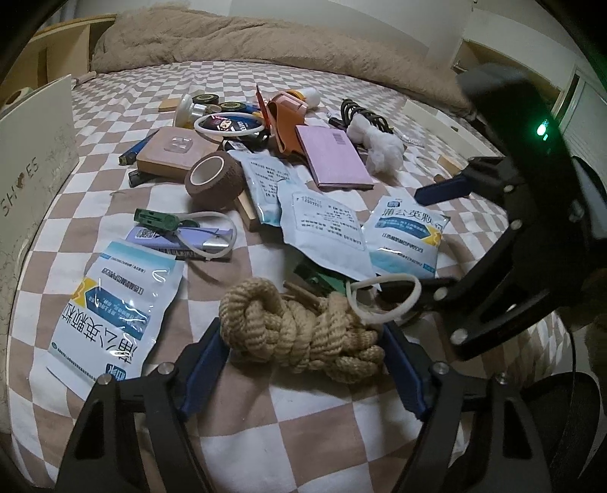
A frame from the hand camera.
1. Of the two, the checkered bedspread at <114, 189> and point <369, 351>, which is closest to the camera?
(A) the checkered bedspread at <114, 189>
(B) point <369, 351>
B
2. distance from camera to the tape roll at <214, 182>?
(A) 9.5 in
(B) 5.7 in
B
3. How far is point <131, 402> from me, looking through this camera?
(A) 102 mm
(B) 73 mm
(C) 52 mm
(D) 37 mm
C
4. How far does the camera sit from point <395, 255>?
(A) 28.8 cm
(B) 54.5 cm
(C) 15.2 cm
C
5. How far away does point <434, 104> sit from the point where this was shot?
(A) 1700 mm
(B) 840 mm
B
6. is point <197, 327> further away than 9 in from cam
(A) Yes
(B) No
B
